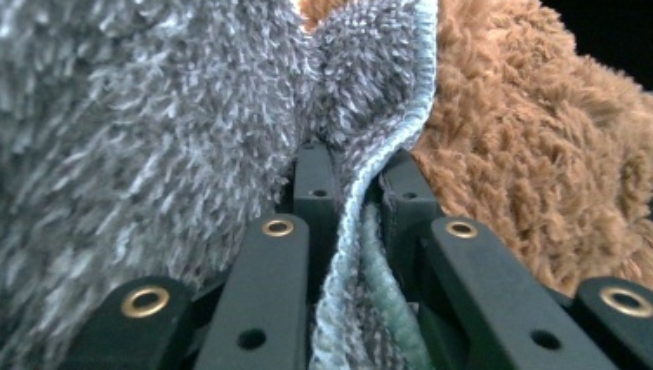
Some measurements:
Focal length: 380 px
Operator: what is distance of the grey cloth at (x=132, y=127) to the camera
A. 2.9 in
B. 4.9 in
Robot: A
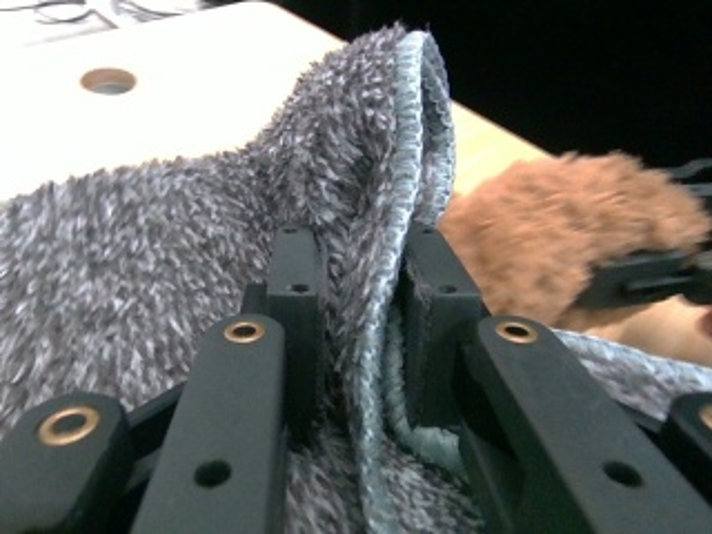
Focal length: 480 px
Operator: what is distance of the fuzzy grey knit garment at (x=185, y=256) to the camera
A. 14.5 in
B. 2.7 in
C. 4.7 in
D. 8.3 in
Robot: C
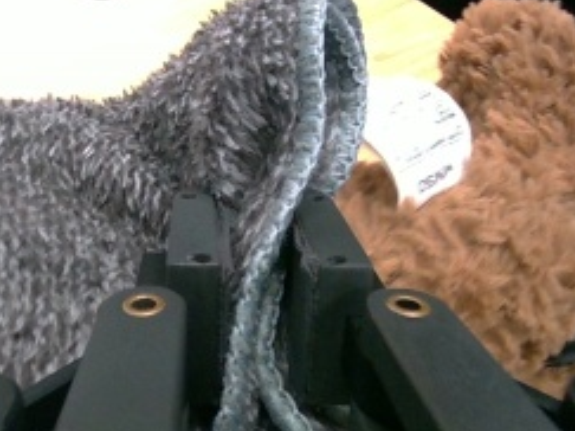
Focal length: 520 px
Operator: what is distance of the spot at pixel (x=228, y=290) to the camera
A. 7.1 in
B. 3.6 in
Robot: B
